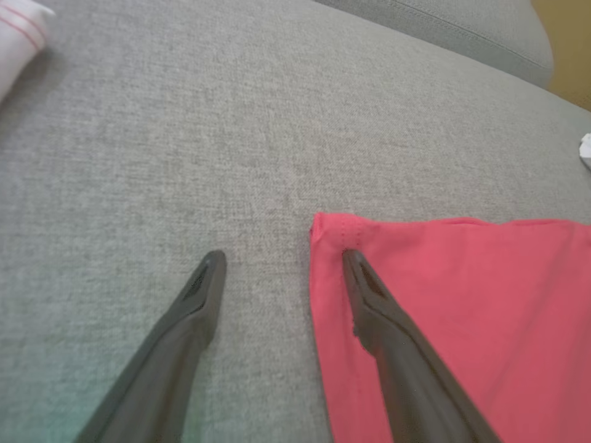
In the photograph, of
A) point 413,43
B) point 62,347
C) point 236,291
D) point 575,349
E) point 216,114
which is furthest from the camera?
point 413,43

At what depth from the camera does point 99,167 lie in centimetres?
9.6

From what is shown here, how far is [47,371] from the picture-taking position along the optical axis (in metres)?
0.070

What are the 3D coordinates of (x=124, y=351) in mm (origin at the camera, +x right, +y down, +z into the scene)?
(-47, 36, 78)

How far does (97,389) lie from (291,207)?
8.4 centimetres

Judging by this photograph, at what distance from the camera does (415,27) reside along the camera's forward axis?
0.397 meters

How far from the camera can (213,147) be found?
116 millimetres

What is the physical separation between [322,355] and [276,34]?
0.528ft

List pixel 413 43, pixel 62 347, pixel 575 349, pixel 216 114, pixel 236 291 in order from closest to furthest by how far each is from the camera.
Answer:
pixel 62 347 < pixel 236 291 < pixel 216 114 < pixel 575 349 < pixel 413 43

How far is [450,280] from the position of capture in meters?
0.135

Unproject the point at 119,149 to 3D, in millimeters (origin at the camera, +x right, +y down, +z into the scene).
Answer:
(-60, -25, 101)

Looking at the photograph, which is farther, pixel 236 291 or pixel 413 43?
pixel 413 43

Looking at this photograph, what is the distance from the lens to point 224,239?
103 millimetres

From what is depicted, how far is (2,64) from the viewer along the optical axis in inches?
3.35

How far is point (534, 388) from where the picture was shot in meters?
0.130

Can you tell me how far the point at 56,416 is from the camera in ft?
0.220

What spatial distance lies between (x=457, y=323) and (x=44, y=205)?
0.514ft

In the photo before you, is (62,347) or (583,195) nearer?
(62,347)

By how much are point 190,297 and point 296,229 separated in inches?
1.92

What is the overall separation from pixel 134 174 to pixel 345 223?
0.079 meters

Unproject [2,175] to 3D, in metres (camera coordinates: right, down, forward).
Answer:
(-0.086, -0.014, 0.083)

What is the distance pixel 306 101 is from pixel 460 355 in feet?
0.430

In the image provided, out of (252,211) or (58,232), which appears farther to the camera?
(252,211)
